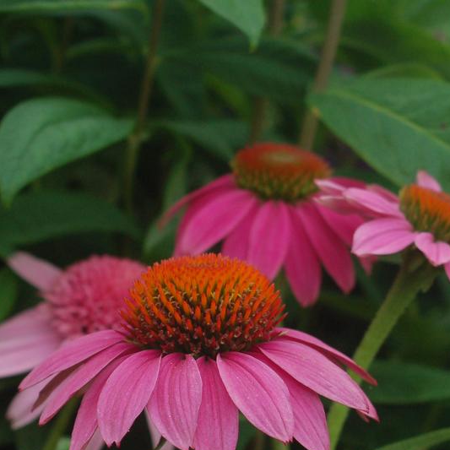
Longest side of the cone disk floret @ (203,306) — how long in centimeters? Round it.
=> 4 cm
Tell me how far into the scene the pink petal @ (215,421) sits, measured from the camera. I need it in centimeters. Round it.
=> 31 cm
